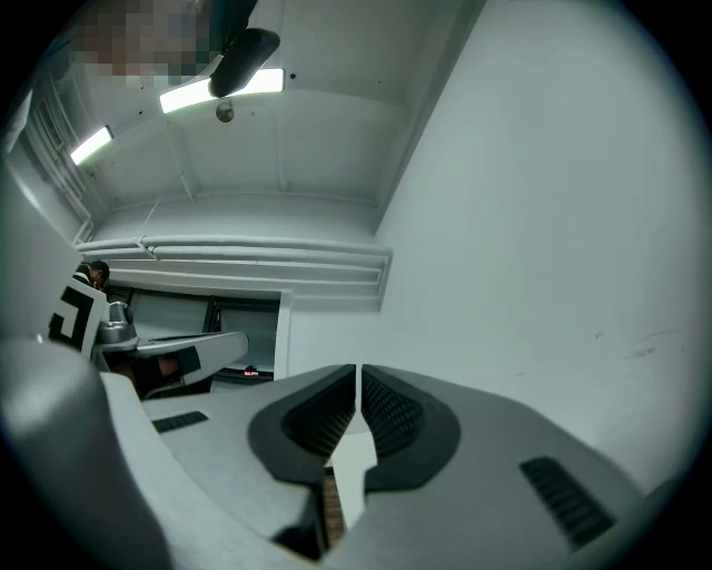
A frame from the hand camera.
Can you estimate how far the surface at column 334, row 264 is from the surface at column 443, row 323, in m? Leave out the unit. 1.02
How far apart are the surface at column 247, row 318 and the surface at column 296, row 314 in real space, point to point, in m? Leave out the unit. 0.64
how much behind the surface at column 443, row 323 is the surface at column 334, row 264
Give it in m. Leave out the unit. 0.70
Along the viewing direction, how far away is the surface at column 332, row 245, in m? Leave out the unit. 1.27
What is the distance between the surface at column 310, row 284 and the surface at column 332, row 245, measured point to point, in m? Leave out the unit. 0.52
